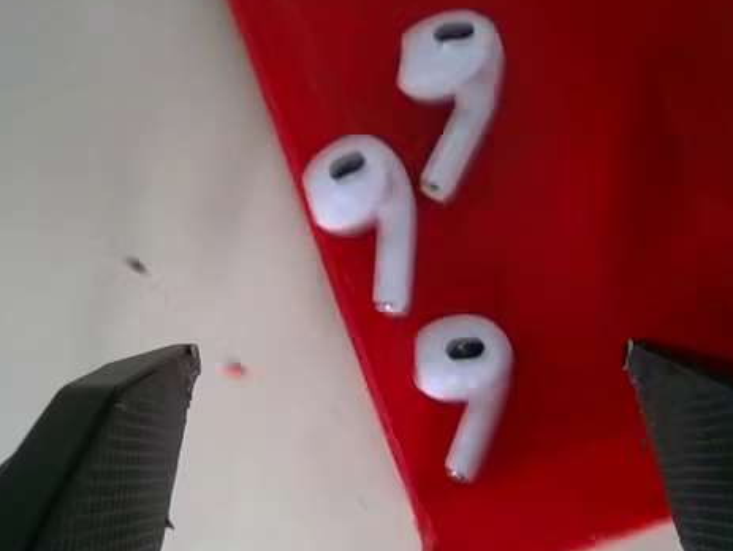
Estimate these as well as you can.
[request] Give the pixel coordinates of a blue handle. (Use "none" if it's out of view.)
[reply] none
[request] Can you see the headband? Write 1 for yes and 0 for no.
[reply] 0
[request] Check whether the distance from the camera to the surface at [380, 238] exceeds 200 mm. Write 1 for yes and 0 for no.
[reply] 0
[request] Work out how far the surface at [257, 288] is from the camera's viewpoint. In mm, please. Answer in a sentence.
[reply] The scene depth at the surface at [257, 288] is 146 mm.
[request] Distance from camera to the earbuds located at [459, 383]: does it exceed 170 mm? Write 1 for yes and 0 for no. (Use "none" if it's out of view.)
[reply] 0
